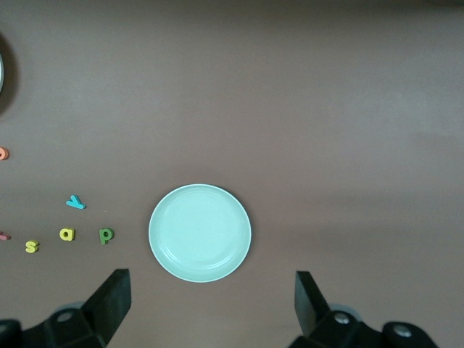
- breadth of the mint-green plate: 19.7 centimetres
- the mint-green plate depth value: 56.2 centimetres
